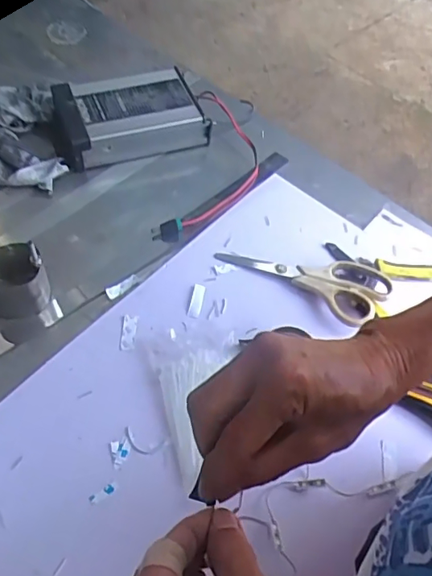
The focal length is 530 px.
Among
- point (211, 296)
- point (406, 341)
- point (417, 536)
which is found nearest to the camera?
point (417, 536)

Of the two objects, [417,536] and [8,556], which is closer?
[417,536]

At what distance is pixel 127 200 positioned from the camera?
64.6 cm

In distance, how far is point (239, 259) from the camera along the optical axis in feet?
1.943

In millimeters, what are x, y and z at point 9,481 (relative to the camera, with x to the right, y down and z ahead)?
(-171, 159, 436)

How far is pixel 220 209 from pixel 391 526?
410mm

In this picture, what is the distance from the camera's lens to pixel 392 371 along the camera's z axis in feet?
1.012

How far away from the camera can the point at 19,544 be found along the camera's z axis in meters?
0.410

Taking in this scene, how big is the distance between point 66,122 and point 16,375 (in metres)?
0.318

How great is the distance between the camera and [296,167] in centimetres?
66.7

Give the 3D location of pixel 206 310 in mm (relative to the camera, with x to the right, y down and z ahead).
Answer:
(-10, 24, 552)

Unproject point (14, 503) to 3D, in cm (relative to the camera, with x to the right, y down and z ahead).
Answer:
(-16.3, 17.3, 42.6)

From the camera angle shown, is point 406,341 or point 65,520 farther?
point 65,520

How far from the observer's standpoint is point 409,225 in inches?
25.65

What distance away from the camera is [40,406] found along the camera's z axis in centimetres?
47.8

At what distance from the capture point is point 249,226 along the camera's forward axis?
2.028 ft

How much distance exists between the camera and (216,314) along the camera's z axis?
55.1cm

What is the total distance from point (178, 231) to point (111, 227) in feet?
0.259

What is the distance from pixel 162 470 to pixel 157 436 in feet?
0.099

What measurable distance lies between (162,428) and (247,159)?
0.370 m

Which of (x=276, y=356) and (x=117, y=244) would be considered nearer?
(x=276, y=356)

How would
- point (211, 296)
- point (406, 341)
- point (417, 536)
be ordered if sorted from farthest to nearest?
point (211, 296) > point (406, 341) > point (417, 536)

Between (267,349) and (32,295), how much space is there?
32.2 cm
